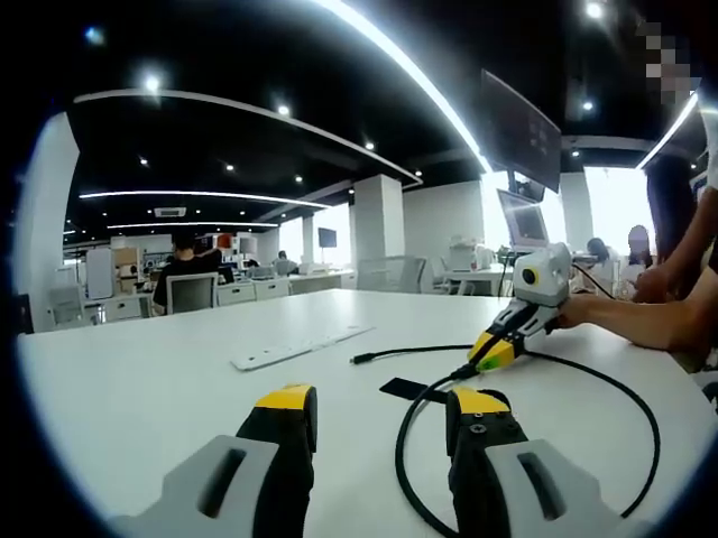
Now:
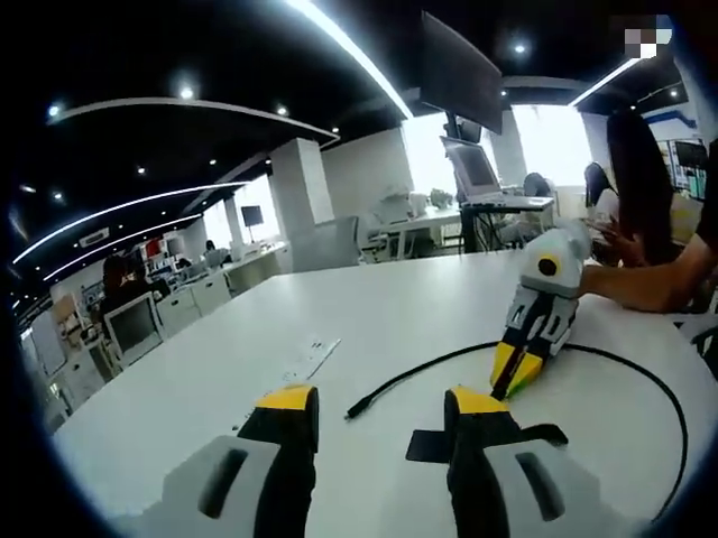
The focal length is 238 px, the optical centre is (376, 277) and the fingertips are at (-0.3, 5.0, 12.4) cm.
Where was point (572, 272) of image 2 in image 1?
[550, 283]
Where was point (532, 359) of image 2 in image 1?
[504, 344]
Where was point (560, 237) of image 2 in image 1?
[543, 254]
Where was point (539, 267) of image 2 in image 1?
[523, 276]
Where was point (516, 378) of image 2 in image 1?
[488, 355]
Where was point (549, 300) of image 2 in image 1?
[534, 309]
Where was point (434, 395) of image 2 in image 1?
[429, 366]
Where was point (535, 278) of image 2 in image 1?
[523, 289]
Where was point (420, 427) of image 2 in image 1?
[401, 377]
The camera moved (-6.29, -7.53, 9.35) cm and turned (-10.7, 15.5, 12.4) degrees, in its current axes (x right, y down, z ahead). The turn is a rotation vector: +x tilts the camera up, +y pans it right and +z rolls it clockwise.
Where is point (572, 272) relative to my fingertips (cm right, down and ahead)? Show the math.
Same point in image 1: (550, 283)
Lens distortion: too large to triangulate
Depth ≈ 17.9 cm
Right of the camera ≈ 19.7 cm
Down from the camera ≈ -0.4 cm
Offset = (right, down, depth) - fingertips = (19.7, -0.4, 17.9) - (-0.3, 5.0, 12.4) = (20.0, -5.4, 5.5) cm
Between the fingers? no
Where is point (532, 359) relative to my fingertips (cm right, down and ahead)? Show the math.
Same point in image 1: (504, 344)
Lens distortion: too large to triangulate
Depth ≈ 18.4 cm
Right of the camera ≈ 15.0 cm
Down from the camera ≈ 8.0 cm
Offset = (right, down, depth) - fingertips = (15.0, 8.0, 18.4) - (-0.3, 5.0, 12.4) = (15.3, 3.0, 6.0) cm
Between the fingers? no
